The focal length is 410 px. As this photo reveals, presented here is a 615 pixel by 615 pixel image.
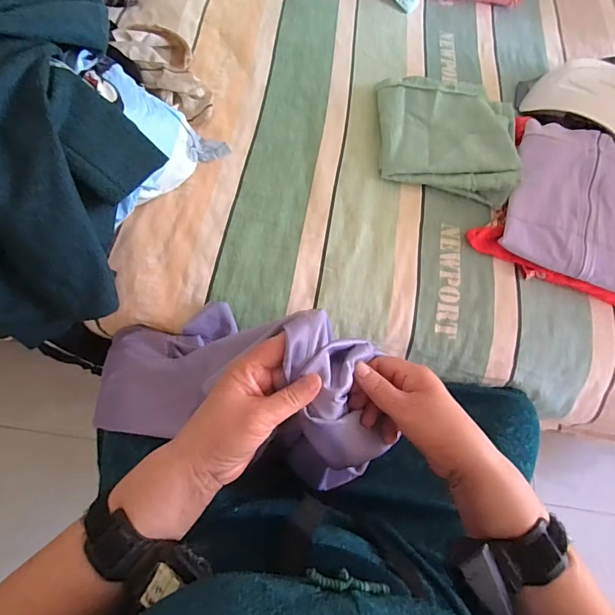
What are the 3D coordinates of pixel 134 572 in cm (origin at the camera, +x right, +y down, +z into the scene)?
(-12.7, 19.3, 31.7)

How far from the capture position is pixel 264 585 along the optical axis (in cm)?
27.9

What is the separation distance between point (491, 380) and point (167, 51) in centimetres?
86.2

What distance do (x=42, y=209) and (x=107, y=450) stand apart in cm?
34.6

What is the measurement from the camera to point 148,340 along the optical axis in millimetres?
645

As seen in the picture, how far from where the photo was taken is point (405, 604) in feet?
0.93

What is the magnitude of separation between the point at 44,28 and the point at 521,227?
0.80m

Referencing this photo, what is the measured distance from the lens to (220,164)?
0.73 m

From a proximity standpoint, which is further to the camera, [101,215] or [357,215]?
[357,215]

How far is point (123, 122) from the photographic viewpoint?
596 millimetres

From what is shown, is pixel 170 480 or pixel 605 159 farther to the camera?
pixel 605 159

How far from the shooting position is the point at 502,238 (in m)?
0.69

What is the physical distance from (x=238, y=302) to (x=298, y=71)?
52.3 centimetres

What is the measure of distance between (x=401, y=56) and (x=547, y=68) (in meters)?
0.33

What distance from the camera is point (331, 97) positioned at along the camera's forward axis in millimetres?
800

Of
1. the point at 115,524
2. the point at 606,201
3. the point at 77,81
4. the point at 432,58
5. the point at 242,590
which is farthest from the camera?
the point at 432,58

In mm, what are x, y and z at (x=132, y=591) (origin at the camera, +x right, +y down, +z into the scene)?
(-127, 205, 315)

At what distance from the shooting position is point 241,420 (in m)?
0.33

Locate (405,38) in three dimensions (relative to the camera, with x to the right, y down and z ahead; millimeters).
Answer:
(222, -612, 871)

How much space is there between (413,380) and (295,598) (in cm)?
18.8

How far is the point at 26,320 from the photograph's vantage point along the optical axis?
0.66 metres

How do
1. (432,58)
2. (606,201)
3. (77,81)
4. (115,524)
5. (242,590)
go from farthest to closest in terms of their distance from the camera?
1. (432,58)
2. (606,201)
3. (77,81)
4. (115,524)
5. (242,590)

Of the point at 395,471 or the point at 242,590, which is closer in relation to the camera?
the point at 242,590
